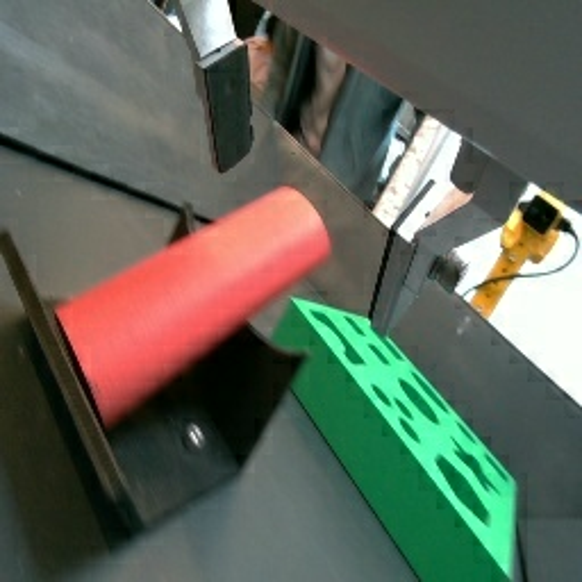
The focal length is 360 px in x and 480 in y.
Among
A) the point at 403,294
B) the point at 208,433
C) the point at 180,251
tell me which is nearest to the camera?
the point at 403,294

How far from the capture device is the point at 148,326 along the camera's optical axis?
165mm

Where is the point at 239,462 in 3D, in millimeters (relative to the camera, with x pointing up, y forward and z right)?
(-78, 213, -27)

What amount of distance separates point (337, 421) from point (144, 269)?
19.6 centimetres

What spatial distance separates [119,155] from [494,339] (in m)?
0.553

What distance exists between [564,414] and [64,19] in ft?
2.320

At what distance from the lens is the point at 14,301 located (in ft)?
0.652

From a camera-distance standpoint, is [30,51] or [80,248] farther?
[30,51]

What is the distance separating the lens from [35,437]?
0.155 metres

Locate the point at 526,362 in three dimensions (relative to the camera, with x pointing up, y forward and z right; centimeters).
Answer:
(-7.9, 51.7, 35.6)

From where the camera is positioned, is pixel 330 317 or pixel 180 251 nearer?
pixel 180 251

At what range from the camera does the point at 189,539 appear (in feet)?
0.552

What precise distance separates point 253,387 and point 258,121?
0.538 m

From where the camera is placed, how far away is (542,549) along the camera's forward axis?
41.5 cm

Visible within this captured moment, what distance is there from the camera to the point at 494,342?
0.537 metres

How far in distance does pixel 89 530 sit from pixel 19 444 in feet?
0.136

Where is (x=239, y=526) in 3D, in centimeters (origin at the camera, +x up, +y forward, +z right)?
(-9.6, 19.2, -2.4)

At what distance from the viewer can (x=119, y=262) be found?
0.295 metres

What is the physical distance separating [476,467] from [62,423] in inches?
14.84

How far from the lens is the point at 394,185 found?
0.659 m

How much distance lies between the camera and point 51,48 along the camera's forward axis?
34.2 centimetres

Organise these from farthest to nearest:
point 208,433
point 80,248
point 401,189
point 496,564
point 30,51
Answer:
point 401,189 > point 30,51 > point 80,248 > point 496,564 > point 208,433
